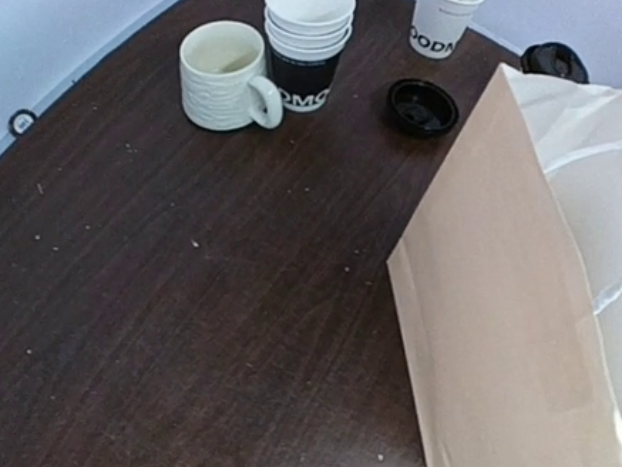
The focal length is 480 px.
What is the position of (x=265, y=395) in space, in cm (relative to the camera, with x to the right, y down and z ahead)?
(-4.1, 14.2, 40.5)

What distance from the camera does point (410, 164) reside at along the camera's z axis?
531 millimetres

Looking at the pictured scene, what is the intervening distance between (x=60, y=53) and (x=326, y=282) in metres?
0.459

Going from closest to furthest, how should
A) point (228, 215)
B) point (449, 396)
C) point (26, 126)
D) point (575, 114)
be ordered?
point (575, 114)
point (449, 396)
point (228, 215)
point (26, 126)

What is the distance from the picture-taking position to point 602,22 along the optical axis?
1.884 ft

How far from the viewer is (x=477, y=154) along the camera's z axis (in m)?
0.267

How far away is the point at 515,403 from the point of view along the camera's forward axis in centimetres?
23.3

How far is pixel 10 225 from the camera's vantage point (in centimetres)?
46.2

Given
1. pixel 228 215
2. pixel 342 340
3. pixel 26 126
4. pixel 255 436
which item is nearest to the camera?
pixel 255 436

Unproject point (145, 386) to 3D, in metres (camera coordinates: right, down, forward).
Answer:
(-0.151, 0.135, 0.400)

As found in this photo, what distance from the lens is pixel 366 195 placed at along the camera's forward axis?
50.7 centimetres

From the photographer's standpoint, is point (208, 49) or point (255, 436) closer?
point (255, 436)

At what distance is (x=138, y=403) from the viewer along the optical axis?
393 millimetres

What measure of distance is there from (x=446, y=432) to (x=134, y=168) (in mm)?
409

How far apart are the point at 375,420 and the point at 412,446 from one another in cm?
4.2

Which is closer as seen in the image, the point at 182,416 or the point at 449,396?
the point at 449,396

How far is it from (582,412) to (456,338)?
0.140 meters

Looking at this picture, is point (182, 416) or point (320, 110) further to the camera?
point (320, 110)

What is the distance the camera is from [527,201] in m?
0.219

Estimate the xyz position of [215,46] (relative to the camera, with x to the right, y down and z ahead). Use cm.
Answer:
(-10.8, -21.1, 50.6)

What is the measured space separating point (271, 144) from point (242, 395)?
0.272m

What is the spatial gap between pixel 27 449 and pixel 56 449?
3.1cm

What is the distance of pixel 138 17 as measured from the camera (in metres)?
0.631
